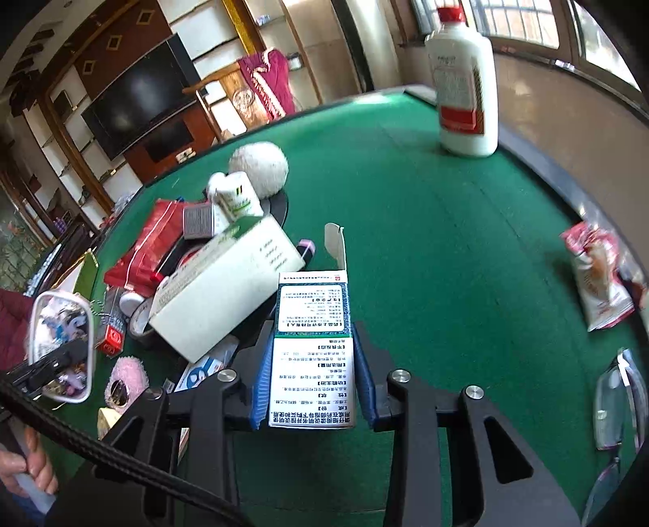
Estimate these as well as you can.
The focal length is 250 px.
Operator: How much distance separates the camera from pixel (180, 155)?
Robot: I'd say 1865mm.
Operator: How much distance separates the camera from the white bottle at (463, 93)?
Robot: I'd say 175mm.
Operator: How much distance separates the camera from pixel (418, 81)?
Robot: I'd say 1209mm.
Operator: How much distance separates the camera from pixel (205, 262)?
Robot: I'd say 149mm.
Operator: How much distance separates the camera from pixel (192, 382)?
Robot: I'd say 134mm.
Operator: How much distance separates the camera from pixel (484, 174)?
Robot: I'd say 201mm.
